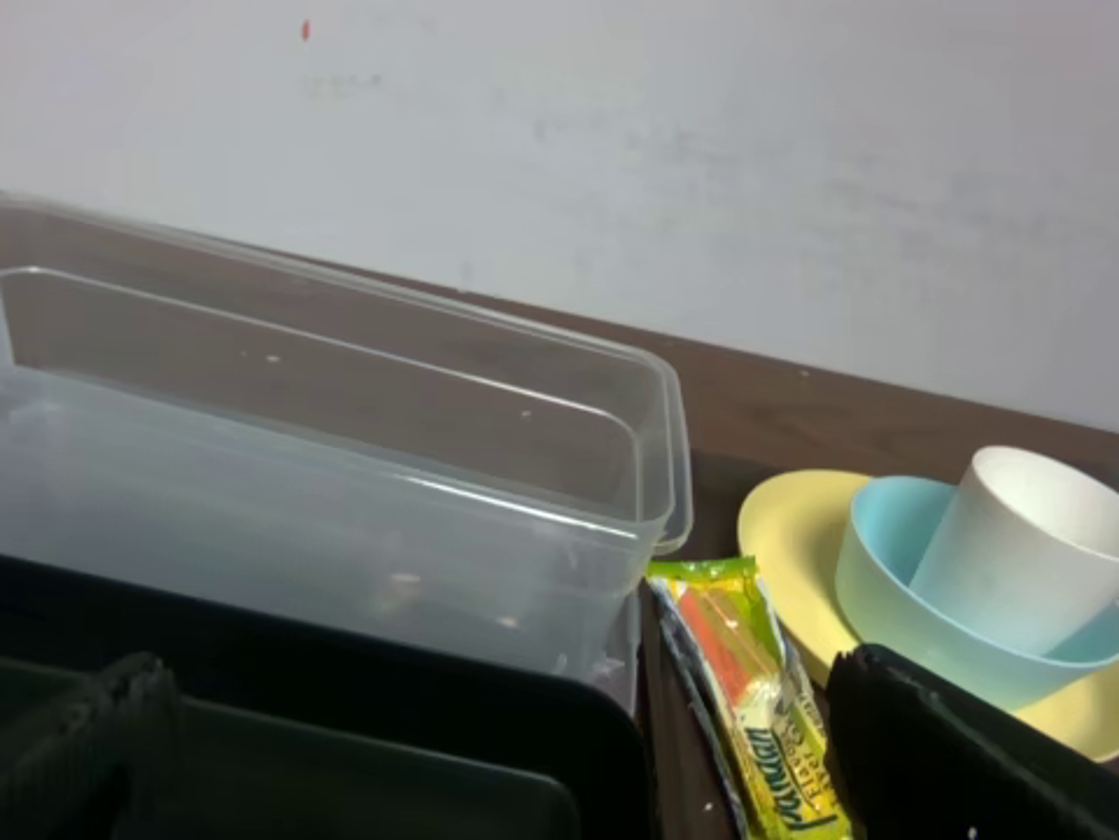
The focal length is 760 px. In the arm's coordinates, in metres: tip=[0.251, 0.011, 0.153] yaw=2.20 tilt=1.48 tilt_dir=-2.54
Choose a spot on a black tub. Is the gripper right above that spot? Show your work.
Black tub: pixel (329, 747)
Going straight down, the gripper lands: below the picture
Offset right in the picture ≈ -0.023 m
Offset up in the picture ≈ 0.094 m
Picture right, in the arm's axes = (cos(yaw), sin(yaw)) = (cos(2.20), sin(2.20)) = (-0.589, 0.808)
Picture up, in the arm's axes = (-sin(yaw), cos(yaw)) = (-0.808, -0.589)
Move = offset right · picture right + offset up · picture up = -0.023 · (-0.589, 0.808) + 0.094 · (-0.808, -0.589) = (-0.062, -0.074) m
Goal = tip + move = (0.251, 0.011) + (-0.062, -0.074) = (0.189, -0.063) m
Length of the move = √((-0.062)² + (-0.074)²) = 0.097 m
Lined up (within 0.02 m)? 0.097 ≥ 0.02, so no
